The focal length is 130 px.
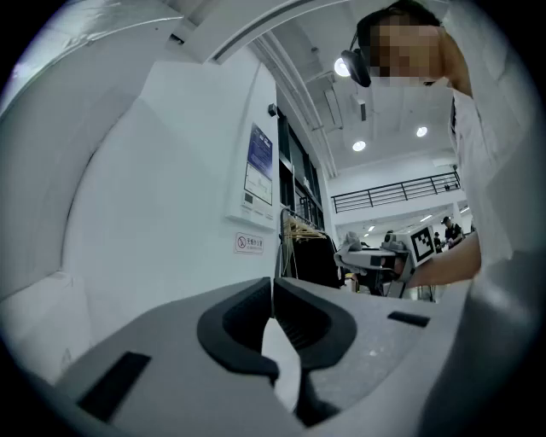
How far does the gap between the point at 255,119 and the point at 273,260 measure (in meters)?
1.215

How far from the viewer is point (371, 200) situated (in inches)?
186.29

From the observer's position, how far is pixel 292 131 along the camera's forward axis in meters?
3.515

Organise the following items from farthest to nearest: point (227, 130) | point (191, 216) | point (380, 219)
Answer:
point (380, 219), point (227, 130), point (191, 216)

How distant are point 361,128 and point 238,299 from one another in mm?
6141

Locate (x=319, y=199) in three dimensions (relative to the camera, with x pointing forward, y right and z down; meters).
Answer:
(4.686, 1.831, -0.630)

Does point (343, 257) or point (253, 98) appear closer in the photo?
point (343, 257)

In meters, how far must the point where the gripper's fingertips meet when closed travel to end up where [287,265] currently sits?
0.845

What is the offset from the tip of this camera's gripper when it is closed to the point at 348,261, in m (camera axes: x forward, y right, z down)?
(0.102, 0.136, 0.032)

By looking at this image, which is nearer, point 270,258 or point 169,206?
point 169,206

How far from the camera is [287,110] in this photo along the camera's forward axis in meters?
2.912

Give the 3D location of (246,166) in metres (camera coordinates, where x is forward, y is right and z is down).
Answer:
(0.785, -0.156, -0.314)

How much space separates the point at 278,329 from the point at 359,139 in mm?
6370

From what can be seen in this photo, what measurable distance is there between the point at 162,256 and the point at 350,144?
644.1 cm

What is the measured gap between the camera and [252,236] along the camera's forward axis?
785mm

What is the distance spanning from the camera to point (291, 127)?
3429 mm

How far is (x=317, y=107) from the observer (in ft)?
11.262

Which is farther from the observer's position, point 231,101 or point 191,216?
point 231,101

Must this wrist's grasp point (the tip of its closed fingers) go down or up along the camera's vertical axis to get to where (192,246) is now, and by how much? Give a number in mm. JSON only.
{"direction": "down", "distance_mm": 69}

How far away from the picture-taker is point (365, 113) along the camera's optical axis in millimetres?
3102

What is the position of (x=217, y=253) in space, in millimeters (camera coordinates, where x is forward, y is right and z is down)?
(560, -248, 174)

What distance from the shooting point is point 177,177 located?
44.0 centimetres

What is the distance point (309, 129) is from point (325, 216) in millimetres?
3151

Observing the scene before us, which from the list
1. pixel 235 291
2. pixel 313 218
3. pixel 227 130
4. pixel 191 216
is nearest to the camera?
pixel 235 291

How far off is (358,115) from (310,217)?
4173 millimetres

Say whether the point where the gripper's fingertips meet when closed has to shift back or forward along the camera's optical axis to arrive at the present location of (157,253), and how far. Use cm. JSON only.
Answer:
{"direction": "forward", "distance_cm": 23.1}

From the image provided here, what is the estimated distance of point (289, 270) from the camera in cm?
88.3
